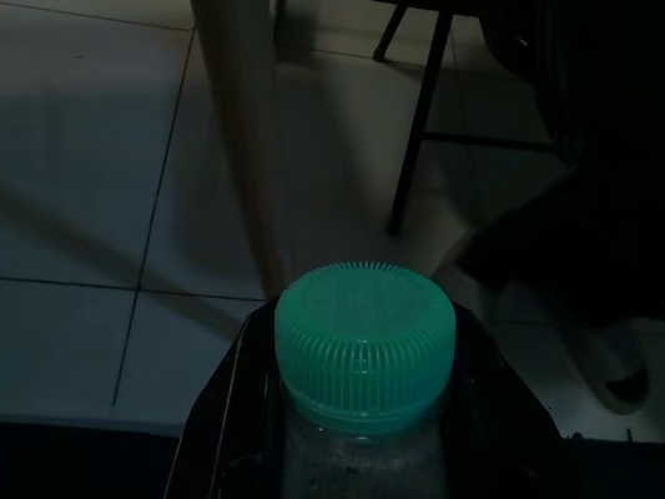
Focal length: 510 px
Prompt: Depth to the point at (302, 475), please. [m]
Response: Around 0.07 m

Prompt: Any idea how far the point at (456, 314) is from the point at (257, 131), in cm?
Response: Around 22 cm

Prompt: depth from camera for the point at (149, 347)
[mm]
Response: Around 626 mm

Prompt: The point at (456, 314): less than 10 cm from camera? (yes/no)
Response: Yes

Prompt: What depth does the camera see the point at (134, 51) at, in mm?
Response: Around 833 mm

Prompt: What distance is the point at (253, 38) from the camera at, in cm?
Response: Around 23 cm

